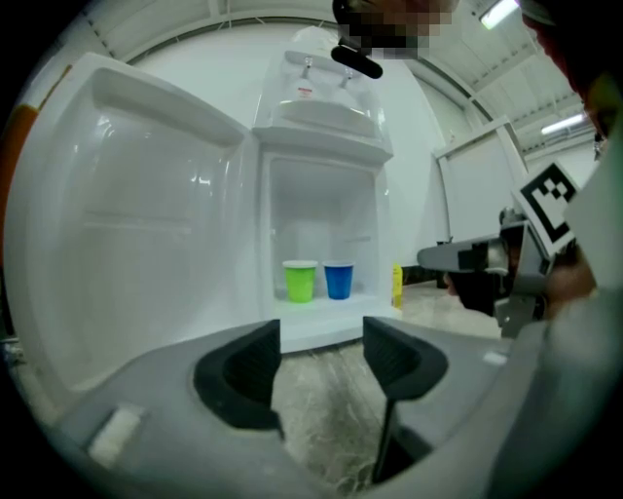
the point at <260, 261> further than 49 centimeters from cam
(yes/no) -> no
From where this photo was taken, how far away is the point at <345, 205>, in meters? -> roughly 0.406 meters
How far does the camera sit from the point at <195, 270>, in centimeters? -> roughly 16.3 centimeters
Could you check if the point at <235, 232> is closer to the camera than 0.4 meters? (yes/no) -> yes
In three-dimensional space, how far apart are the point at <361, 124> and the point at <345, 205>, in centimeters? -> roughly 21.4 centimeters
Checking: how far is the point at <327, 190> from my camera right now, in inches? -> roughly 15.2 inches
